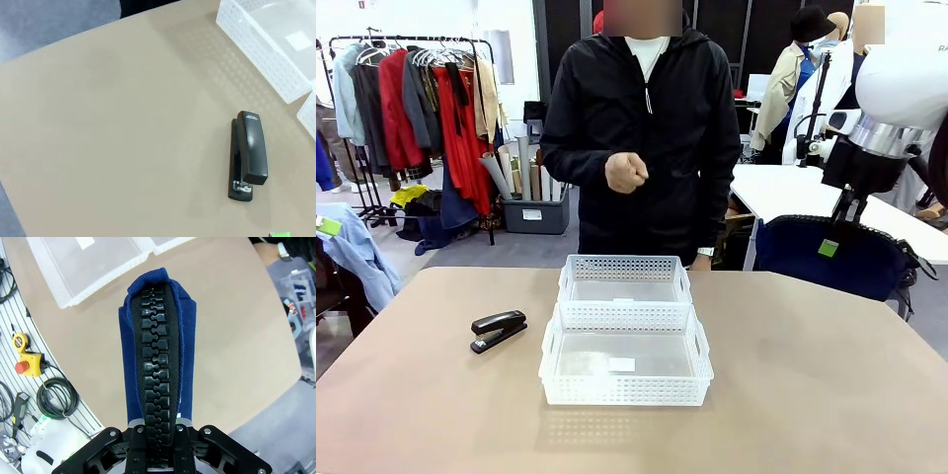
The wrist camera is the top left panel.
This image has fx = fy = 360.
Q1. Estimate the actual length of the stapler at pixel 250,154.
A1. 4.7 inches

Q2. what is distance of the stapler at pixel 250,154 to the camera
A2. 16.9 inches

